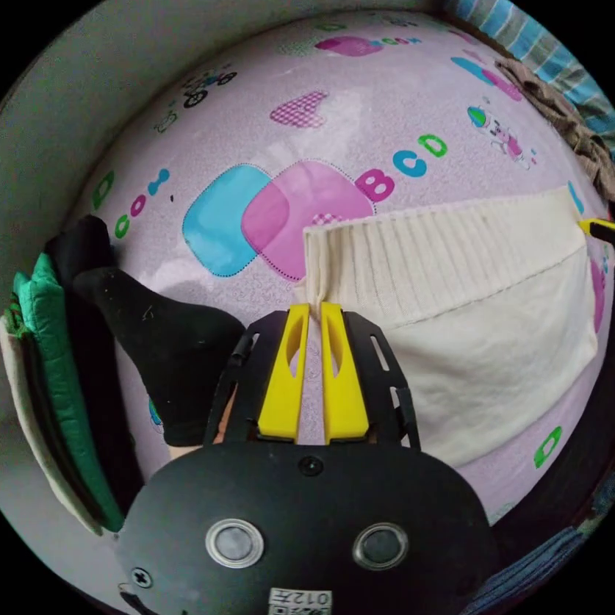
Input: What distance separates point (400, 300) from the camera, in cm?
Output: 18.6 cm
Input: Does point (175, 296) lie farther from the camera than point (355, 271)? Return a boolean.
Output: true
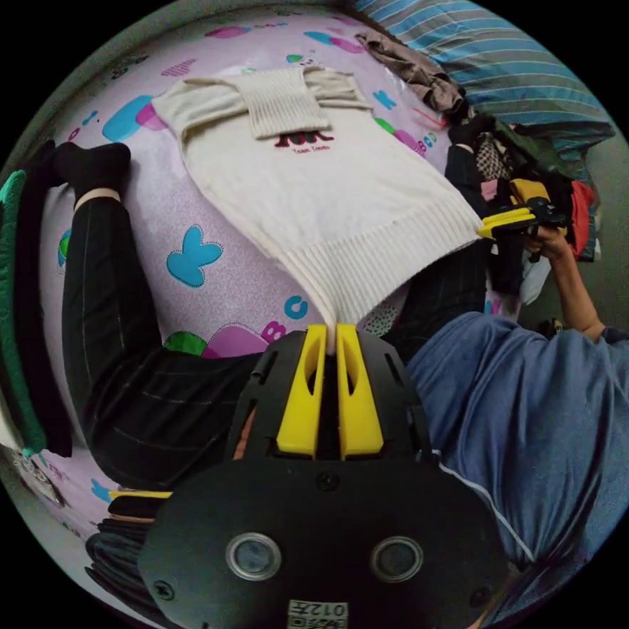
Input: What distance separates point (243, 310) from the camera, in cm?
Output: 29.8 cm
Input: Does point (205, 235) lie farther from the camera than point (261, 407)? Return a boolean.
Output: true
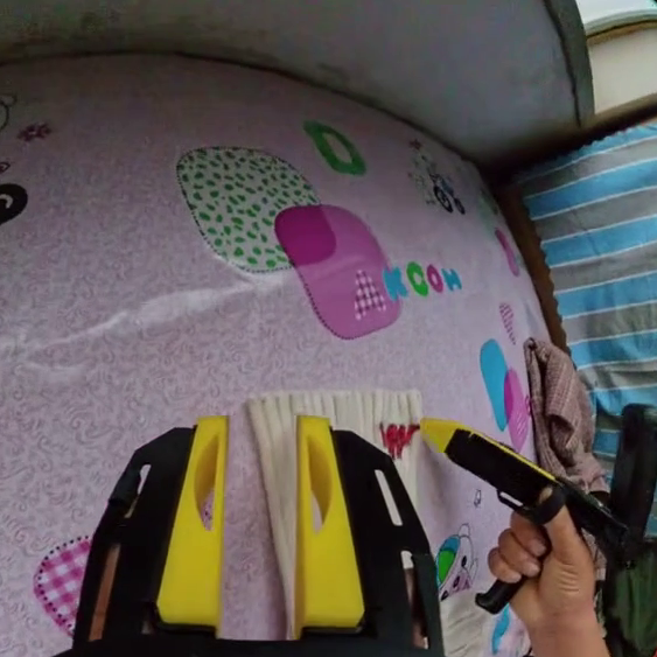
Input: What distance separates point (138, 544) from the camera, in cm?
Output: 5.4 cm
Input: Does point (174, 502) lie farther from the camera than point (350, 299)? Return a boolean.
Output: false
